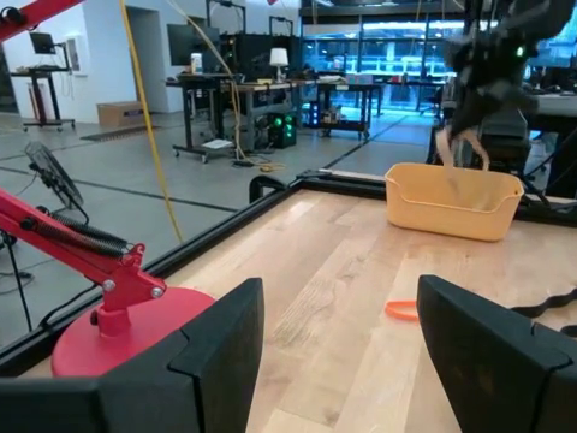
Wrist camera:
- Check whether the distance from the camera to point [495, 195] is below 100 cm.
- Yep.
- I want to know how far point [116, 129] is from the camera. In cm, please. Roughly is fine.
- Around 591 cm.
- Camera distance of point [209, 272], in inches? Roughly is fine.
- Around 19 in.
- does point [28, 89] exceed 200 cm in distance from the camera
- Yep.
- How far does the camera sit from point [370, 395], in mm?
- Around 302 mm.
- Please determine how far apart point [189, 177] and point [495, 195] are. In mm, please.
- Around 3628 mm.
